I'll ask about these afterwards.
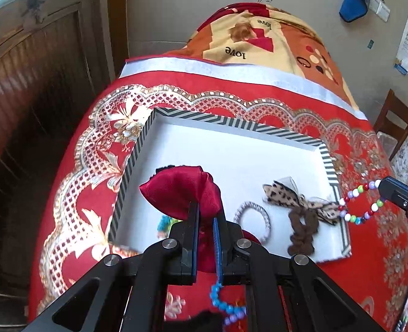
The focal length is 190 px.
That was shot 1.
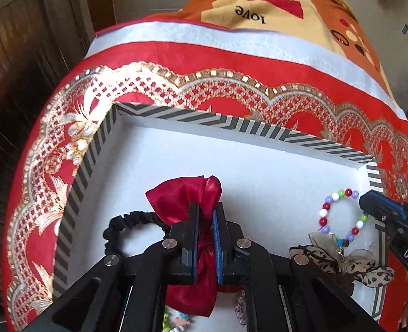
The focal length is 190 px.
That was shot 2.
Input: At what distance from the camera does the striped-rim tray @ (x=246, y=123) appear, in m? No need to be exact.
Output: 0.17m
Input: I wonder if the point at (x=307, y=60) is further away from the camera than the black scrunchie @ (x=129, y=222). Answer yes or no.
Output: yes
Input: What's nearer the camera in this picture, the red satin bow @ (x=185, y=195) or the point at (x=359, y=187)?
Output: the red satin bow @ (x=185, y=195)
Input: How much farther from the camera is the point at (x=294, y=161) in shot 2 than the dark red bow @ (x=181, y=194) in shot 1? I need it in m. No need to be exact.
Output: 0.06m
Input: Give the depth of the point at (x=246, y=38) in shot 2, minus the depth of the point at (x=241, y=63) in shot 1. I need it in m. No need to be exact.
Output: -0.15m
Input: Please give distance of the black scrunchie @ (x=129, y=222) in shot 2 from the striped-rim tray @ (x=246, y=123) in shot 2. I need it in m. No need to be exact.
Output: 0.14m
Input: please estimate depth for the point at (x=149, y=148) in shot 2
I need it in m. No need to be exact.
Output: 0.19m
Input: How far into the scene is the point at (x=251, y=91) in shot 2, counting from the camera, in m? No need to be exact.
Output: 0.20m
